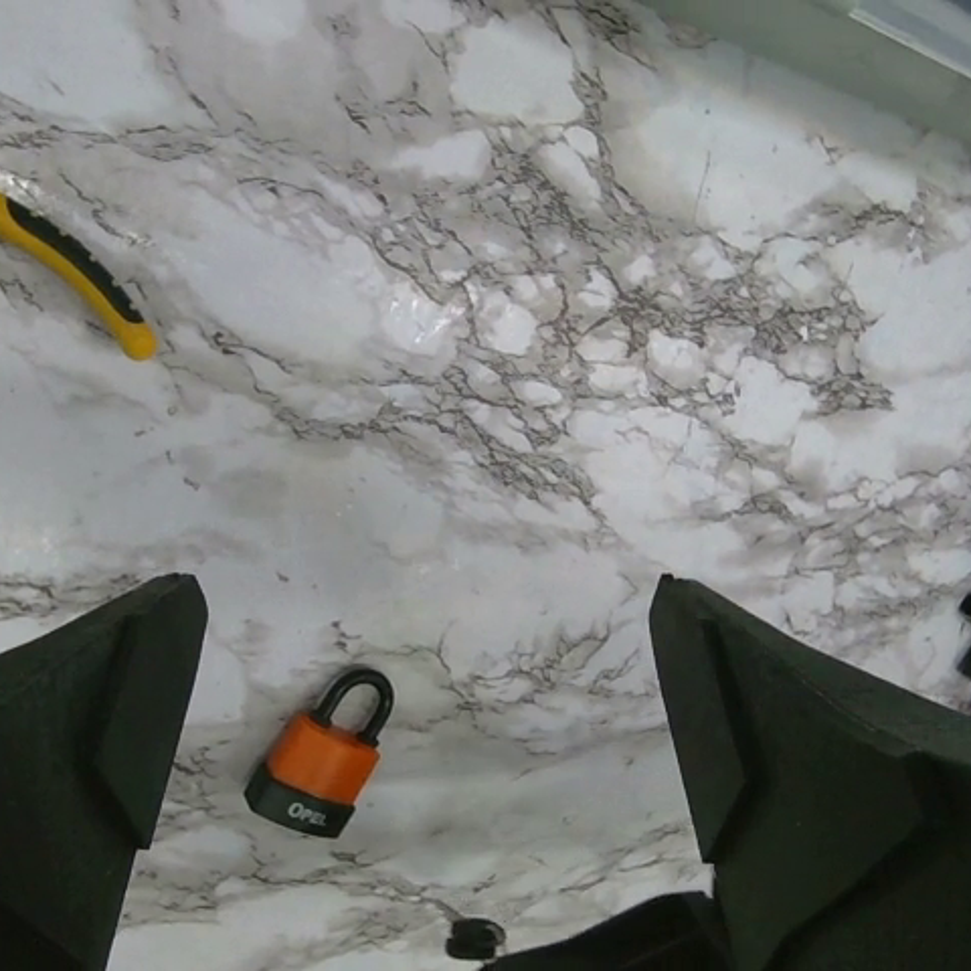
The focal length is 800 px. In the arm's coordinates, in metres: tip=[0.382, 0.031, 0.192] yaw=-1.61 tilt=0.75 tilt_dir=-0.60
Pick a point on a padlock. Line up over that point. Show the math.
Padlock: at (314, 773)
Where the gripper would land: (238, 439)
Gap right in the picture ≈ 0.017 m
Gap up in the picture ≈ -0.140 m
Picture right, in the arm's axes = (cos(yaw), sin(yaw)) = (cos(-1.61), sin(-1.61)) = (-0.039, -0.999)
Picture up, in the arm's axes = (-sin(yaw), cos(yaw)) = (0.999, -0.039)
Move = gap right · picture right + gap up · picture up = 0.017 · (-0.039, -0.999) + (-0.140) · (0.999, -0.039) = (-0.141, -0.012) m
New position = tip + move = (0.382, 0.031) + (-0.141, -0.012) = (0.241, 0.019) m
Length of the move = √((-0.141)² + (-0.012)²) = 0.142 m
Lined up before the move (within 0.02 m)? 0.142 ≥ 0.02, so no
